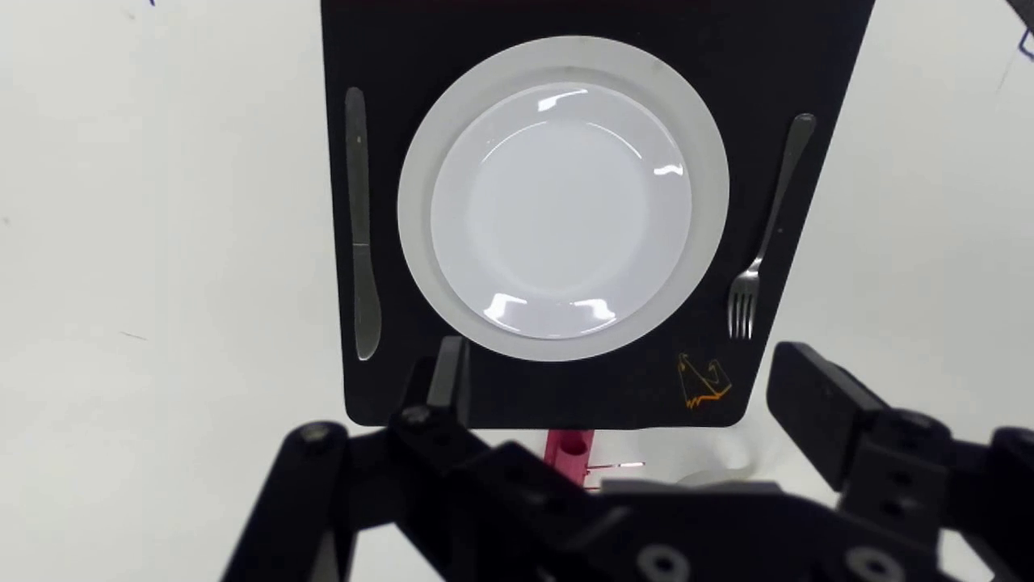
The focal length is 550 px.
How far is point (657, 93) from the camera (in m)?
0.370
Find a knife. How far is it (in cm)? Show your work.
Position in the image: (361, 218)
Edges: (355, 87), (369, 357)
Span in pixels = sqrt((369 - 355)**2 + (357 - 87)**2) = 270 px
True span ~ 21.1 cm
Depth = focal length * true span / span in pixels = 550 * 21.1 / 270 = 43.0 cm
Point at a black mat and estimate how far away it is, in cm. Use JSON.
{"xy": [556, 396], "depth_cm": 49.2}
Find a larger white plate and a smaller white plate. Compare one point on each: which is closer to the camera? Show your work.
Larger white plate: at (645, 81), depth ~ 36.6 cm
Smaller white plate: at (556, 211), depth ~ 40.9 cm
Depths: 36.6 < 40.9
Closer to the camera: larger white plate
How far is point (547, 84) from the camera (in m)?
0.367
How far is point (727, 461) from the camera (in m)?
0.546
